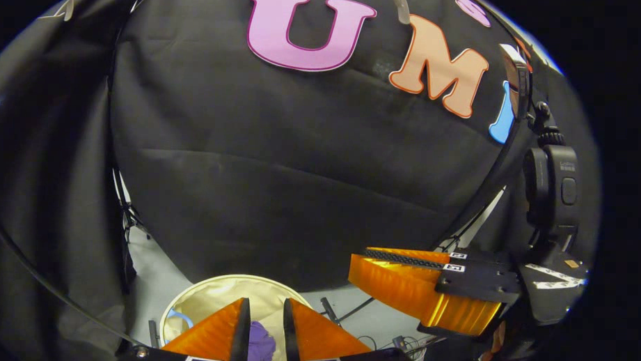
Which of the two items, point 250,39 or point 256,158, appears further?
point 256,158

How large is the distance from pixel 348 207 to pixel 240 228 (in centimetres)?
30.5

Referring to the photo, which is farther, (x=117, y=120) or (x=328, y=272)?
(x=328, y=272)

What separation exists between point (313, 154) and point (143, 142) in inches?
15.96

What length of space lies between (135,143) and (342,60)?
510 mm

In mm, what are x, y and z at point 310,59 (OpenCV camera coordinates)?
(-4, -273, 384)

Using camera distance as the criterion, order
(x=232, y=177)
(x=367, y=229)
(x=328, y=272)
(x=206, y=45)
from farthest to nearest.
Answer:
(x=328, y=272) > (x=367, y=229) > (x=232, y=177) > (x=206, y=45)

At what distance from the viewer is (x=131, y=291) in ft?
1.938

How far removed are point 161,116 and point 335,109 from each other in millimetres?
376

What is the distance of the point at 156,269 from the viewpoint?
2.365ft

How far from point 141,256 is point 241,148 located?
85.5cm

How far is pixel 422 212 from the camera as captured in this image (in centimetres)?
67.2

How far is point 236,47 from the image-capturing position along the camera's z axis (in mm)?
340

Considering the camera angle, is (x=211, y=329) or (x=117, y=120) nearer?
(x=211, y=329)

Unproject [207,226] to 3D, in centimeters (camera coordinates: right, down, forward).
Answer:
(-31.2, 14.4, 54.9)

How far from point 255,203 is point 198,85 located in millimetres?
347

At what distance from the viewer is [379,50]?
394 millimetres

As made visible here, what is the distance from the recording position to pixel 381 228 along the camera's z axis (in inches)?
26.36

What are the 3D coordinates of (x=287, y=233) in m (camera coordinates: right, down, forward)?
(-0.090, 0.169, 0.610)

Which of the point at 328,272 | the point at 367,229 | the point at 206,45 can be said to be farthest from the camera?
the point at 328,272

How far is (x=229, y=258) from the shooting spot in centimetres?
62.7

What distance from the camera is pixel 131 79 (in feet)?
1.015

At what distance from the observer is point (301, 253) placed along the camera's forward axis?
2.181ft
